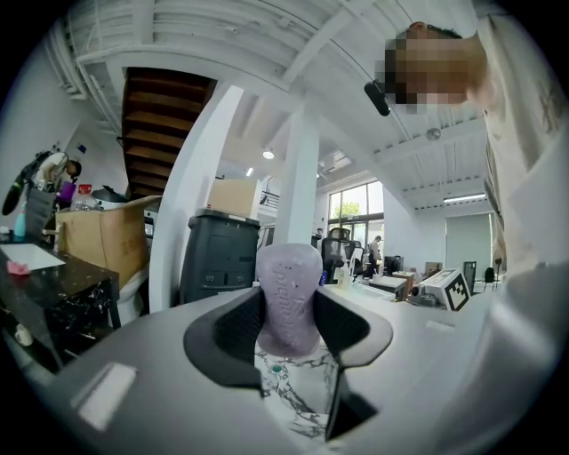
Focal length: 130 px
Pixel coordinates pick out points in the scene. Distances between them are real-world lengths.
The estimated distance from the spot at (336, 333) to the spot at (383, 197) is 610cm.
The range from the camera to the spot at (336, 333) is 7cm.
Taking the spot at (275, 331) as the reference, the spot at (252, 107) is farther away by 406cm.
